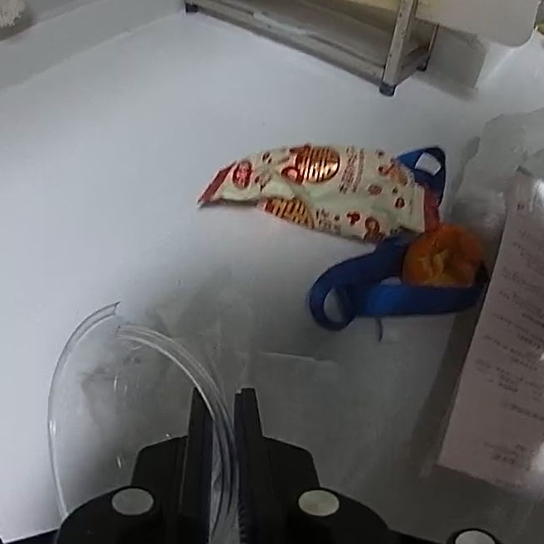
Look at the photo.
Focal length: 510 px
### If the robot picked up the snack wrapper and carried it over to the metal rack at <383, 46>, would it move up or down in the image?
up

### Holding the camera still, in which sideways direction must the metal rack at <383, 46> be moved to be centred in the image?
left

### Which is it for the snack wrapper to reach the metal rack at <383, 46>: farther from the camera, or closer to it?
farther

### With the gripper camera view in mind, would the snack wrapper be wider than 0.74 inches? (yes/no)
Yes.

